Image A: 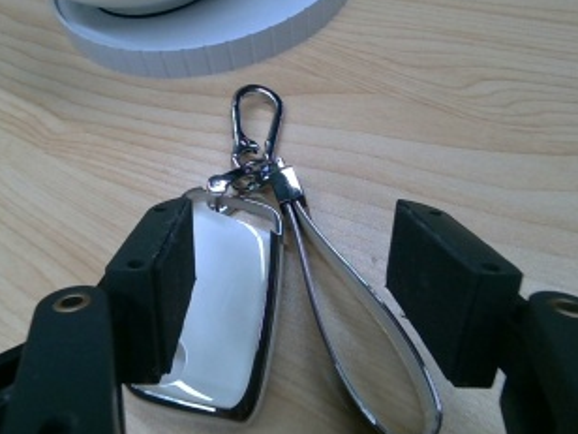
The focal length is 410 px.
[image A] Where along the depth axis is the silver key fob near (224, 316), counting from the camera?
It's roughly 11.0 centimeters from the lens.

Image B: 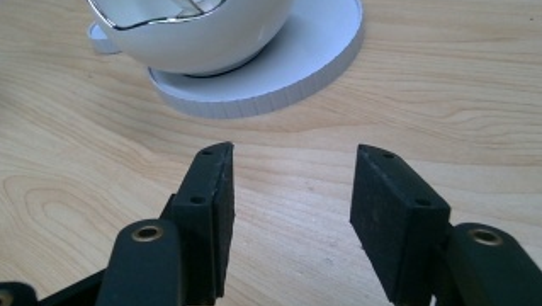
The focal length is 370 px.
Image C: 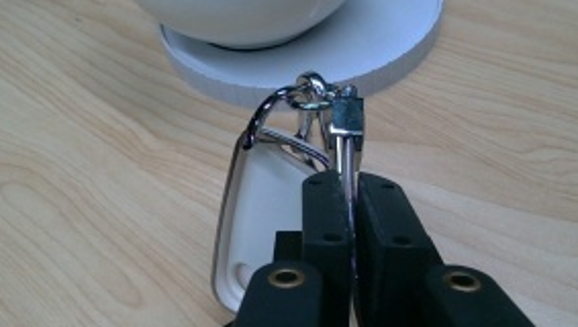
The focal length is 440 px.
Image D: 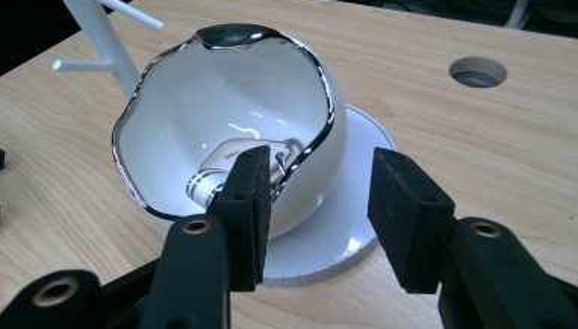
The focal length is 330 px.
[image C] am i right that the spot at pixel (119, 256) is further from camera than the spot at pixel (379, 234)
Yep

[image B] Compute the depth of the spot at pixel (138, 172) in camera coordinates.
Somewhere near 22.8 centimeters.

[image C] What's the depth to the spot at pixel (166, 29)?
Depth: 26.4 centimeters.

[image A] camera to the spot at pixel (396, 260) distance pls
10.2 centimeters from the camera.

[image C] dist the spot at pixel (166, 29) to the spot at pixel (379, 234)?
I get 22.1 centimeters.

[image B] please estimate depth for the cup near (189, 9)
It's roughly 19.4 centimeters from the lens.

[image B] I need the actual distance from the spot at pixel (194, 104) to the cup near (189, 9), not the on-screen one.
Roughly 6.6 centimeters in a straight line.

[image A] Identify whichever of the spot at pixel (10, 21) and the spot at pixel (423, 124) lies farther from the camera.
That's the spot at pixel (10, 21).

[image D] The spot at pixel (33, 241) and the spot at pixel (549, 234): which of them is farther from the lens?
The spot at pixel (33, 241) is further away.

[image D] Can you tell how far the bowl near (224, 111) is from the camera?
Depth: 24.8 centimeters.

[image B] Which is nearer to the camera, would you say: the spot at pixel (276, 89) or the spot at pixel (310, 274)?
That's the spot at pixel (310, 274).

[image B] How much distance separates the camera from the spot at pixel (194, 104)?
About 24.3 centimeters.

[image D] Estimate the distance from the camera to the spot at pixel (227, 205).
It's roughly 7.6 centimeters from the lens.

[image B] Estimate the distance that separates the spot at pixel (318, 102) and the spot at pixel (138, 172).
Best guess: 12.1 centimeters.

